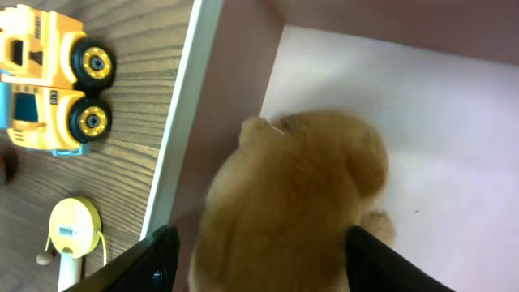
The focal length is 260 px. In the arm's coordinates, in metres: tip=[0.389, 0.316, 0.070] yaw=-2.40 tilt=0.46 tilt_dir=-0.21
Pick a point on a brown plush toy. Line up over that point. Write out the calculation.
Brown plush toy: pixel (300, 195)
Where the gripper would land: (256, 241)
Error right in the image: about 0.015 m
Error up in the image: about 0.018 m
Image right, in the arm's axes = (cos(yaw), sin(yaw)) = (cos(-2.40), sin(-2.40)) = (-0.737, -0.675)
Image up, in the arm's axes = (-sin(yaw), cos(yaw)) = (0.675, -0.737)
Move = error right * image right + error up * image up = 0.015 * (-0.737, -0.675) + 0.018 * (0.675, -0.737) = (0.001, -0.023) m
Goal = tip + move = (0.389, 0.316) + (0.001, -0.023) = (0.390, 0.293) m
Distance to move = sqrt(0.001^2 + (-0.023)^2) = 0.023 m
Already lined up (within 0.02 m)? 0.023 >= 0.02, so no
